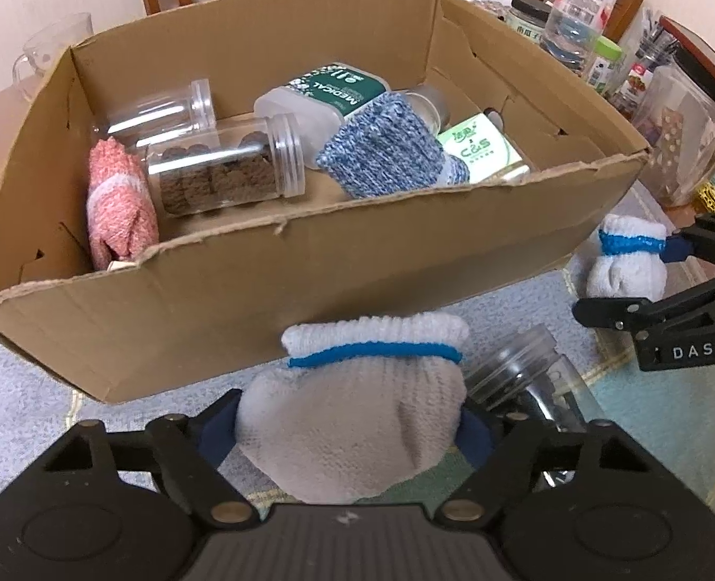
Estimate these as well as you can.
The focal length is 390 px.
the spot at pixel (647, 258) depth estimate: 18.4 cm
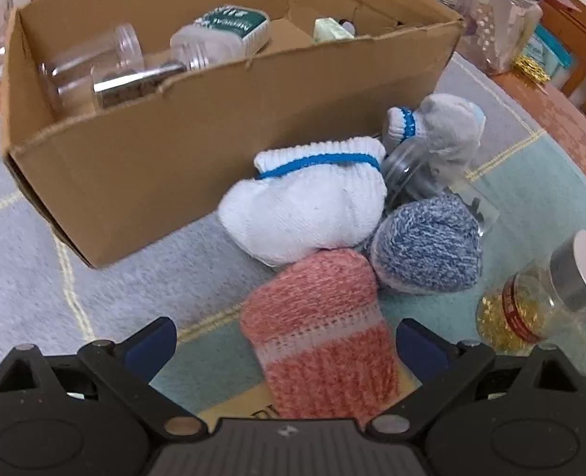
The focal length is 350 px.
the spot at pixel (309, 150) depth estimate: 17.9 cm
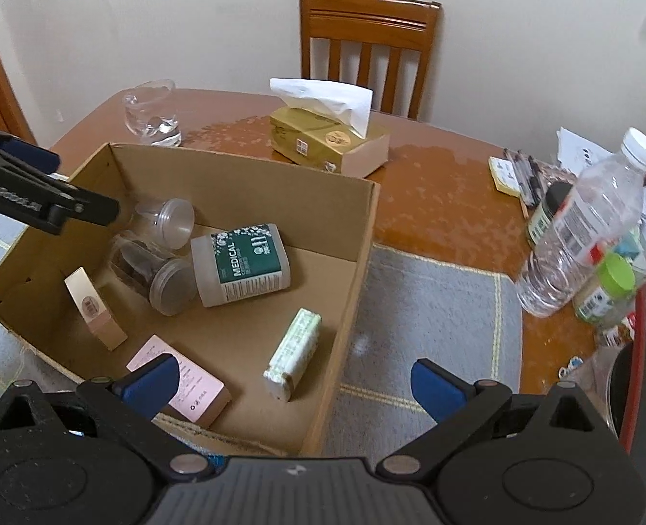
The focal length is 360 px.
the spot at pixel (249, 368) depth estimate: 29.3 cm
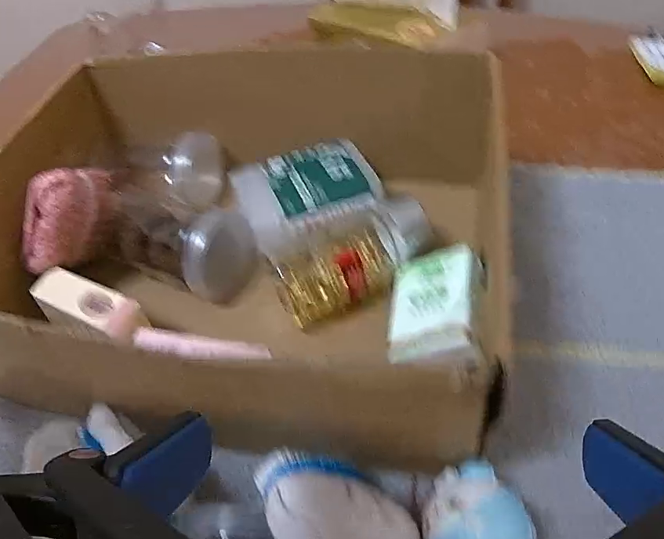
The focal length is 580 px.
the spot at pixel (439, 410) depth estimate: 19.7 cm
